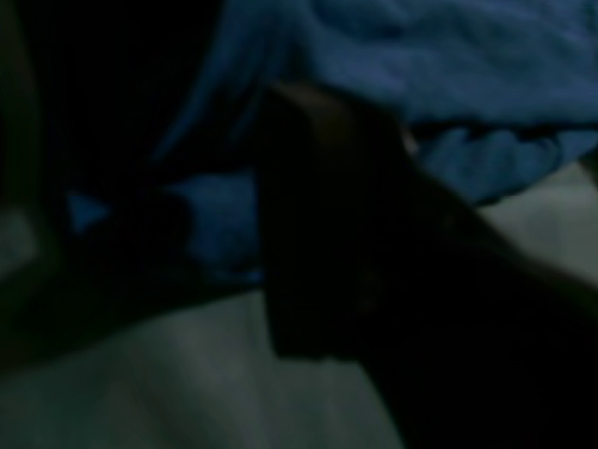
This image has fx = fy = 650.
(1) How far away from the viewer does the spot at (39, 232) sit, in inches? No need to be exact.
Solution: about 5 inches
(2) Camera-to-spot at (17, 136) range, in inches? No need to be exact.
Solution: about 4 inches
(3) Depth order question: does the spot at (134, 340) come after the spot at (7, 36) going away from the camera?
Solution: yes
(4) The spot at (134, 340) to the spot at (7, 36), how far, in inches? No need to be exact.
Solution: about 3 inches
(5) Answer this for the image: the spot at (227, 429) closer to the camera than the spot at (32, 73)?
Solution: no
